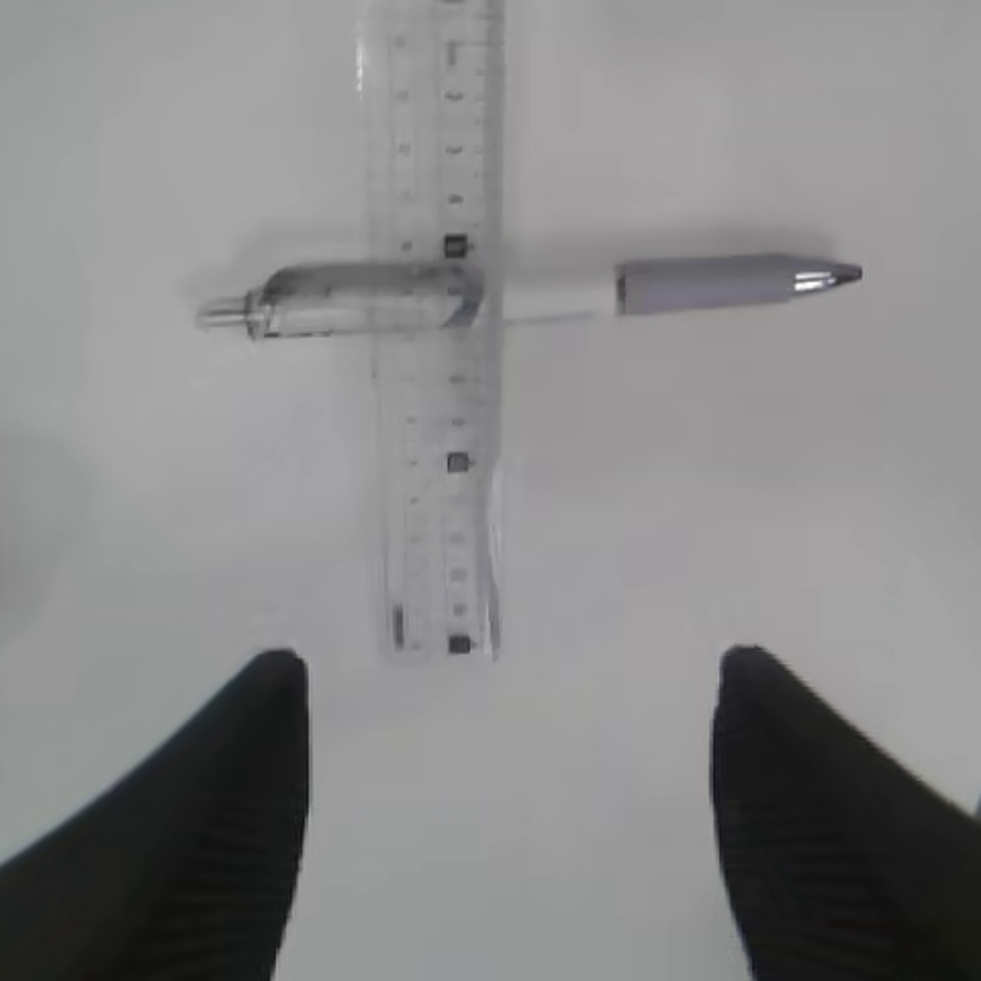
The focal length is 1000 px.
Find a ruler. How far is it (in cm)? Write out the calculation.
Position in the image: (432, 52)
Endpoints: (375, 331), (501, 331)
Size in pixels = 501 - 375 = 126 px
Actual size ≈ 2.9 cm
Depth = focal length × actual size / size in pixels = 1000 × 2.9 / 126 = 23.0 cm
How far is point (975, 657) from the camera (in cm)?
25.9
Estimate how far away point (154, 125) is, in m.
0.219
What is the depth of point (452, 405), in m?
0.232
